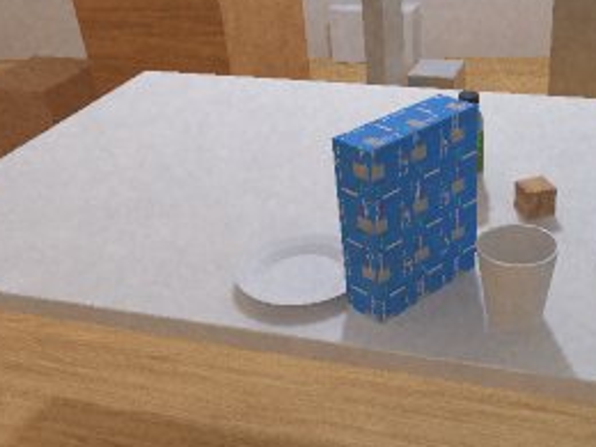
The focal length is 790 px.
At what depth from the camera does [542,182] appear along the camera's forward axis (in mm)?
1046

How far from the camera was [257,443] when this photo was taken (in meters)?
1.62

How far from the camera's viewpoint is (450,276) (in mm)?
931

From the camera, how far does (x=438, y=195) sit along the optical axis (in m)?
0.87

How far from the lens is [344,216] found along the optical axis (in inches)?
33.57

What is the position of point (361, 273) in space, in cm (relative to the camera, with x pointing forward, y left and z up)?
(87.1, -7.1, -5.6)

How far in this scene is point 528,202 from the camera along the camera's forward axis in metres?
1.03

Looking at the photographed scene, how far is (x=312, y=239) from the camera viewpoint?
103.6cm

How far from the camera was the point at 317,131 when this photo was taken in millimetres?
1383

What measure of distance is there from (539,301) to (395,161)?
0.21 m

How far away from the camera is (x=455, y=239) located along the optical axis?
0.91 m

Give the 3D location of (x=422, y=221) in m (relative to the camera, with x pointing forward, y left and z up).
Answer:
(0.864, -0.138, 0.003)

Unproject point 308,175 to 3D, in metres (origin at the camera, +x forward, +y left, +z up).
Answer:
(1.236, -0.019, 0.073)

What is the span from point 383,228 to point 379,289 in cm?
7.3
